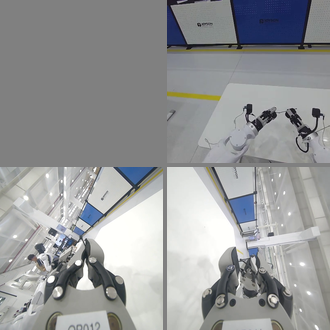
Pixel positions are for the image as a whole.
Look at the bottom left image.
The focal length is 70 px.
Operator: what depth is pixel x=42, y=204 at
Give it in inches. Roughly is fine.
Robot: 182 inches
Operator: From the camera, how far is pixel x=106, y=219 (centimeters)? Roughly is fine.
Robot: 256 centimeters
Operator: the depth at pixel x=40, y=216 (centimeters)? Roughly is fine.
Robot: 417 centimeters
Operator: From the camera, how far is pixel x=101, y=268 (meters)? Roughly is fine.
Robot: 0.08 meters
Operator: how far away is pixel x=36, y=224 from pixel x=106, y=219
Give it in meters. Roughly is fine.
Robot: 5.04 meters
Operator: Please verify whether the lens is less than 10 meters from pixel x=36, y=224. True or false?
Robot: true
